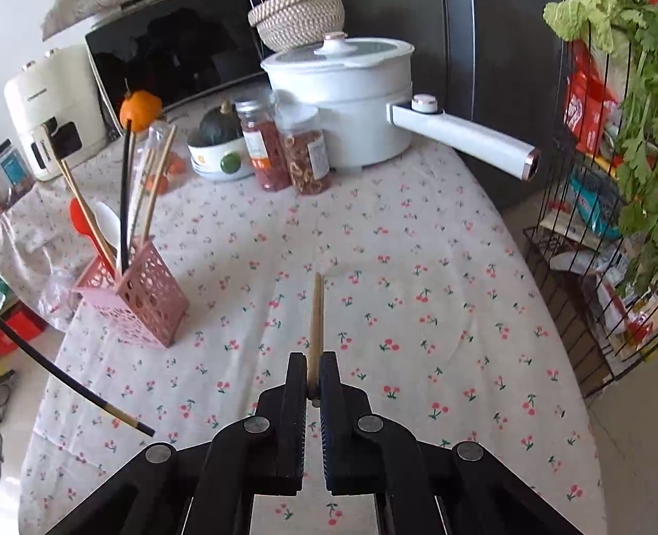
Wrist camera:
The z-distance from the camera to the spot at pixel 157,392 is 10.5 inches.
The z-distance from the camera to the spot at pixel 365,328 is 11.6 inches.
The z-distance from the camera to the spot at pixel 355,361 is 10.7 inches.
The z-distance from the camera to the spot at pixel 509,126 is 23.8 inches.
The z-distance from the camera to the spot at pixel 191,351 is 11.7 inches.
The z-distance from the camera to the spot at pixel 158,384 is 10.8 inches.
